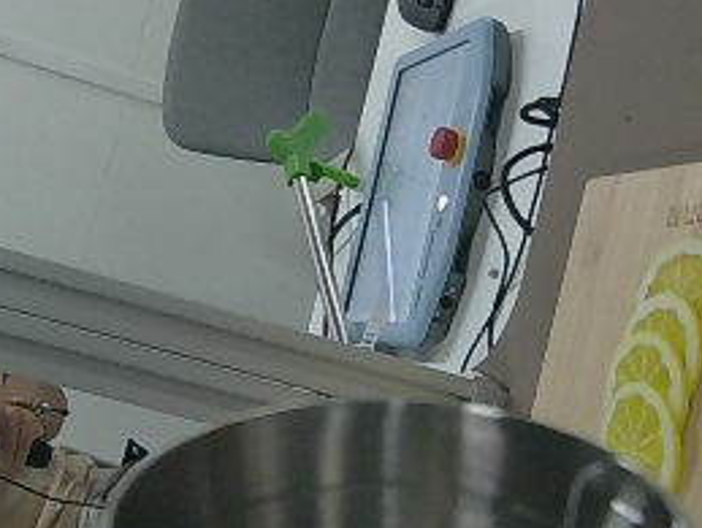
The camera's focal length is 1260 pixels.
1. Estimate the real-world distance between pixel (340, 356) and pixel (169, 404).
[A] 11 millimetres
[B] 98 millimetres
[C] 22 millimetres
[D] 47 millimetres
B
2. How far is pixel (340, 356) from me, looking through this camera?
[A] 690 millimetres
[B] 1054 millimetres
A
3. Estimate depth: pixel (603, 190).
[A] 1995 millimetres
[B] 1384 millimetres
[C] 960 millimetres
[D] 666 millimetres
D
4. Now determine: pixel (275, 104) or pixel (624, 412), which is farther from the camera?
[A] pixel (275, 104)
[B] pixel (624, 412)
A
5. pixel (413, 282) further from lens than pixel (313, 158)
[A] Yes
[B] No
B
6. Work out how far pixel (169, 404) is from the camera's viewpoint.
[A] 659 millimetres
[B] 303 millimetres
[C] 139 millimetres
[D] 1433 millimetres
A
